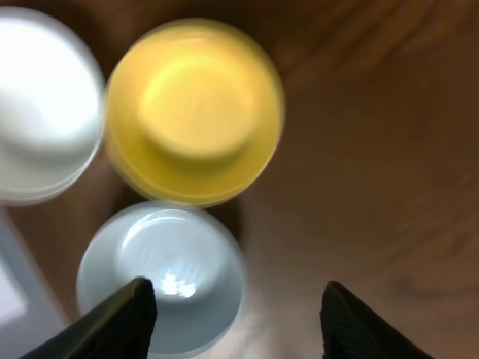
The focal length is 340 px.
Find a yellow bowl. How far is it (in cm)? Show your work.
Location: (197, 101)
Edge pixels: (106, 112), (283, 112)
Size in the image = 283 - 106 = 177 px
Physical size ≈ 13.0 cm
Distance = focal length · physical size / size in the image = 340 · 13.0 / 177 = 25.0 cm
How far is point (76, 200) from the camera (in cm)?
27.9
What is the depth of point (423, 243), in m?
0.29
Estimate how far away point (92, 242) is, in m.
0.24
